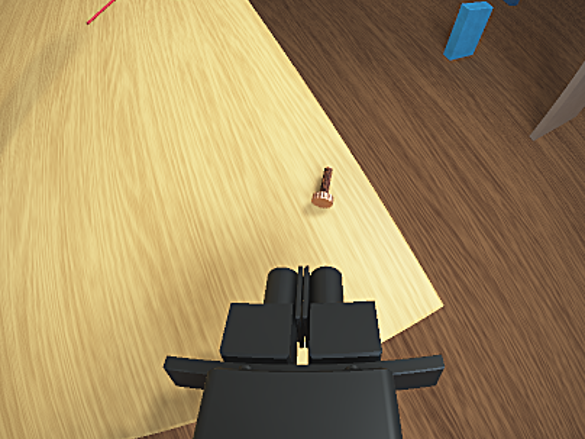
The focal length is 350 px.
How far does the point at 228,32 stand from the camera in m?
0.313

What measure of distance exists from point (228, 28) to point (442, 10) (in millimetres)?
2061

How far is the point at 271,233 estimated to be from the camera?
0.739ft

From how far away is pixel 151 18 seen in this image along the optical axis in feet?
1.091

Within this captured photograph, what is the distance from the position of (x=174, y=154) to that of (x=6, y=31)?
0.453 m

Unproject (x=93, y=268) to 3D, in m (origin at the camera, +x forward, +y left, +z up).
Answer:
(0.215, 0.140, -0.038)

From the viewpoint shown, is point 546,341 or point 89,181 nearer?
point 89,181

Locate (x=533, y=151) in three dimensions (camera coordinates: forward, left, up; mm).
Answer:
(1295, -1108, 285)

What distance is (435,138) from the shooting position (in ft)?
4.339

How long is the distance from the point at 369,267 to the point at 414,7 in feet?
6.992

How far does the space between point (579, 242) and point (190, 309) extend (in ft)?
5.117

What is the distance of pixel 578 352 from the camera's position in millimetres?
929

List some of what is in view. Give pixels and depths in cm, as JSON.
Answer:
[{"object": "bolt", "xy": [323, 196], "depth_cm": 22.0}]

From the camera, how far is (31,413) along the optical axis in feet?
0.556

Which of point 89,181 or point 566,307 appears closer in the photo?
point 89,181

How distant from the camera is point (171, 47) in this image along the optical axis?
1.006ft

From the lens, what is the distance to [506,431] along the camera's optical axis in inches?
33.61
